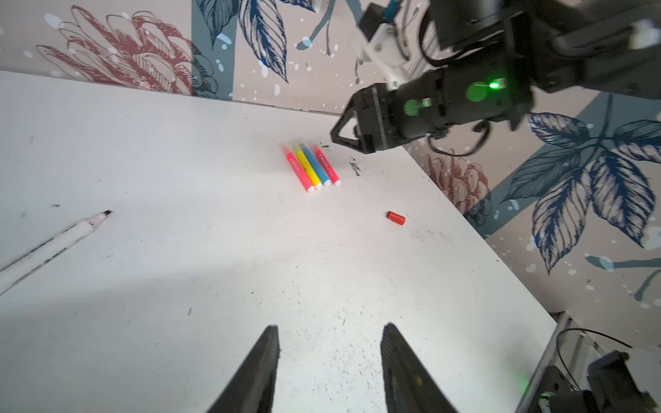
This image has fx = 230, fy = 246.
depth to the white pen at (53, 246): 231 mm
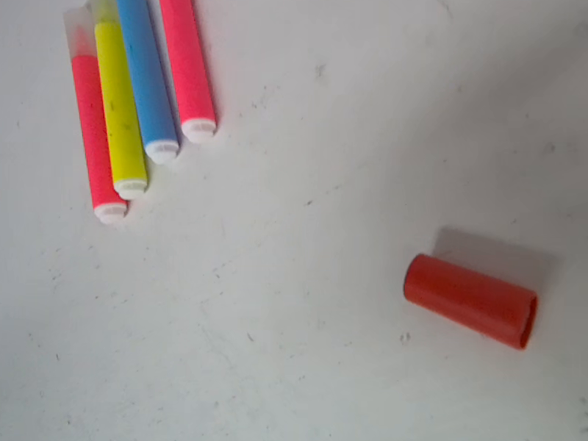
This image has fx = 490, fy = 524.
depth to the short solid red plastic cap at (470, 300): 142 mm
